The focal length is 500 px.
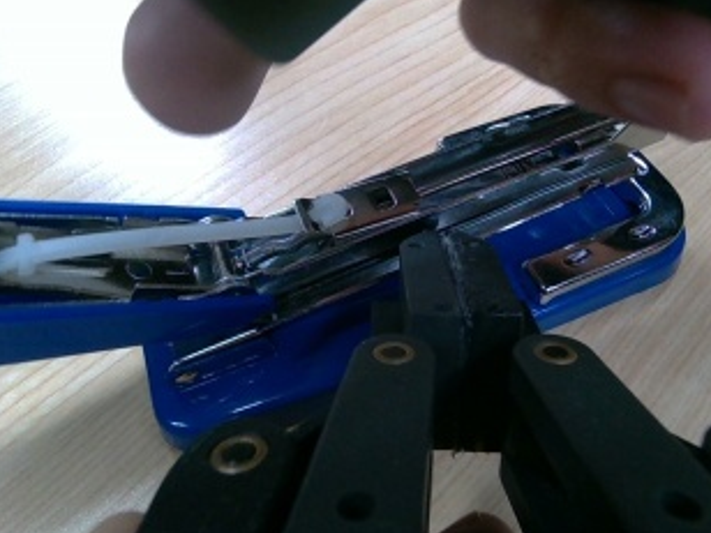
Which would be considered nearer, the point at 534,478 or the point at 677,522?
the point at 677,522

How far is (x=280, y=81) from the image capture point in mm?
183

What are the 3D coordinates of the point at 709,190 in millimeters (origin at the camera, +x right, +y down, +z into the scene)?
(103, -22, 137)

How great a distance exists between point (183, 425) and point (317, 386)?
0.028 metres

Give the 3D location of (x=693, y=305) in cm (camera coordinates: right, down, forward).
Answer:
(8.4, 1.0, 11.8)

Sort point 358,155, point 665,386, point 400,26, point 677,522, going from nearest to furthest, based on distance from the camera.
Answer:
point 677,522 < point 665,386 < point 358,155 < point 400,26

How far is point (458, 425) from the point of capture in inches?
3.02

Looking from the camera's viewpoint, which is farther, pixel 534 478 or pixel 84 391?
pixel 84 391

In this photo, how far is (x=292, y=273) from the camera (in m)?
0.101

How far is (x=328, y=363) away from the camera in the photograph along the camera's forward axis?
0.346 feet

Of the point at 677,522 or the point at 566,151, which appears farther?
the point at 566,151

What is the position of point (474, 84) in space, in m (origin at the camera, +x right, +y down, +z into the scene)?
(0.042, -0.064, 0.174)

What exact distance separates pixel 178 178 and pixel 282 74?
0.058 metres

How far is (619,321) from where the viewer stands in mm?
118

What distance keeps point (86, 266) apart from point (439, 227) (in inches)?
2.55

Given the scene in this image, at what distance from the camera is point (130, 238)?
0.293 feet

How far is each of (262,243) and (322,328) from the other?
0.022 metres

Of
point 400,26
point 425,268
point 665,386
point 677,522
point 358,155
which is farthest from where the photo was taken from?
point 400,26

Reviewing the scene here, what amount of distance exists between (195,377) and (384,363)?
54mm

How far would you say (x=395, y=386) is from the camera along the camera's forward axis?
62 millimetres

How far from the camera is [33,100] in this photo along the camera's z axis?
0.188 metres

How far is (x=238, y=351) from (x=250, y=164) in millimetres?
74

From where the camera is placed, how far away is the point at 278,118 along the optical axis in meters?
0.171
